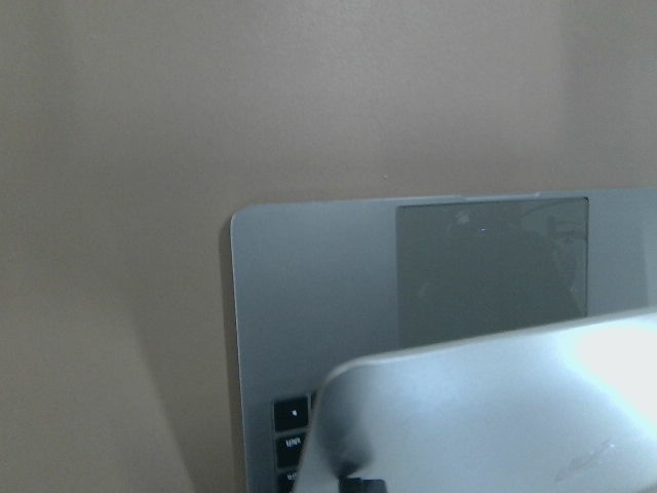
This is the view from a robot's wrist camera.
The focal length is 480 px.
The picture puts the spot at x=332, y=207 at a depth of 9.2 in.
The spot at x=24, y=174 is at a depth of 7.5 in.
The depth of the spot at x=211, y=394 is 8.9 in.
